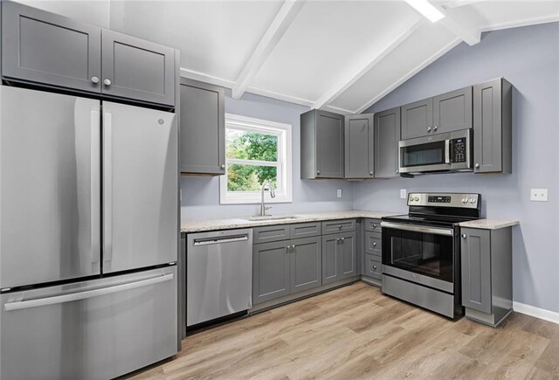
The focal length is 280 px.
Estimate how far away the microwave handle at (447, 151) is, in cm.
301.0
